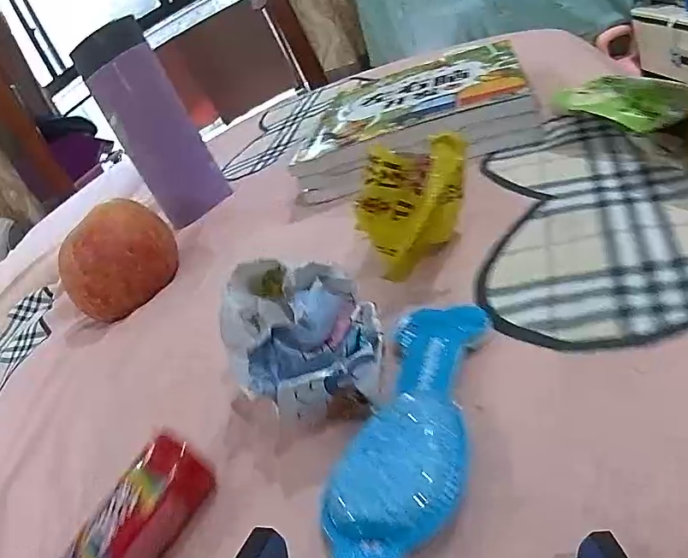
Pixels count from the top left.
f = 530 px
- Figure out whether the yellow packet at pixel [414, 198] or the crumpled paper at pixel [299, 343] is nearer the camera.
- The crumpled paper, I think.
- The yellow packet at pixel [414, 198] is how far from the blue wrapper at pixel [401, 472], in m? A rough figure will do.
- approx 0.12 m
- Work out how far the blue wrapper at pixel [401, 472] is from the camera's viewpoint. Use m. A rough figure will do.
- I'd estimate 0.14 m.
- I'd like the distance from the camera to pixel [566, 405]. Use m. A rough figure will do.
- I'd say 0.15 m.
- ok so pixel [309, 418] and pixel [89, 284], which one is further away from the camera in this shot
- Pixel [89, 284] is the farther one.
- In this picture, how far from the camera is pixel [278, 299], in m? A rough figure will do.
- Approximately 0.18 m.
